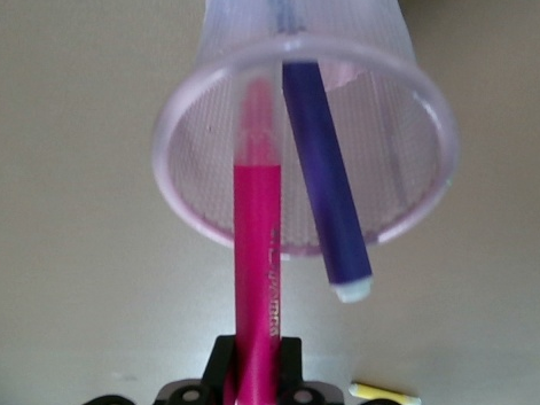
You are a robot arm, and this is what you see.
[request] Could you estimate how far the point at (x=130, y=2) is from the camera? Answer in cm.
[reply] 19.2cm
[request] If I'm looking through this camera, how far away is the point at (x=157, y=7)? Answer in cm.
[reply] 19.3cm
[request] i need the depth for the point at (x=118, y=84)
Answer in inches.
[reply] 8.8in
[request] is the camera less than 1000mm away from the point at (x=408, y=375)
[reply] yes
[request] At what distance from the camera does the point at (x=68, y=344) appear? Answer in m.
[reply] 0.497m
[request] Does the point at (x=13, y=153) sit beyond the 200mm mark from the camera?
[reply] yes
